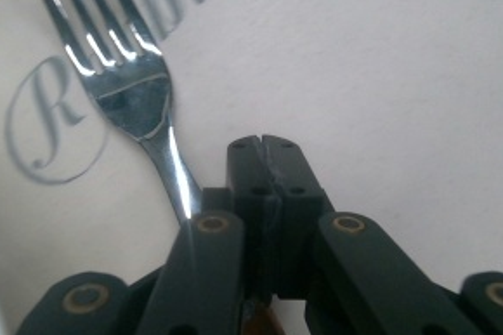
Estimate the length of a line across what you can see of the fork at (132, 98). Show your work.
Physical span ~ 2.1 cm
Edges: (104, 114), (169, 80)
Span in the image = sqrt((169 - 104)**2 + (114 - 80)**2) = 73 px
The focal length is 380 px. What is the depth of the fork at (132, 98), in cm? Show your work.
Distance = focal length * physical span / span in the image = 380 * 2.1 / 73 = 10.9 cm
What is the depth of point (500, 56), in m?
0.120
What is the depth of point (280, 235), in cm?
8.6
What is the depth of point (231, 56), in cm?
11.5
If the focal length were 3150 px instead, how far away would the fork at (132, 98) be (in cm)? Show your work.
Distance = focal length * physical span / span in the image = 3150 * 2.1 / 73 = 90.6 cm
